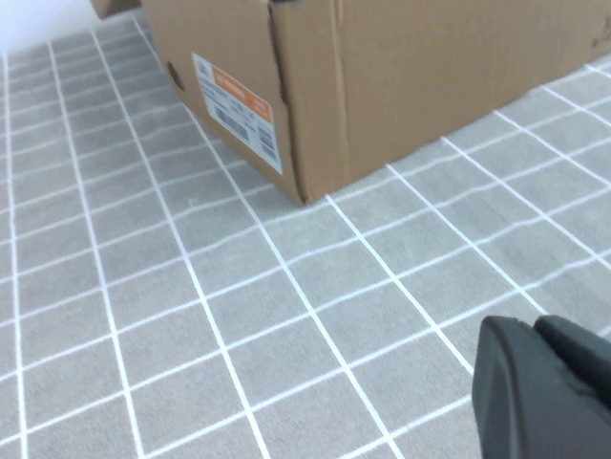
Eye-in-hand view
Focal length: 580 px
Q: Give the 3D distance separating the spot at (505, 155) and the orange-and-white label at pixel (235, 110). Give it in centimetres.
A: 17.5
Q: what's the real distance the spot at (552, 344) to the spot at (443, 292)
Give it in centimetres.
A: 19.7
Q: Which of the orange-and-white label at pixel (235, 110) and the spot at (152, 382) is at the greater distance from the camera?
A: orange-and-white label at pixel (235, 110)
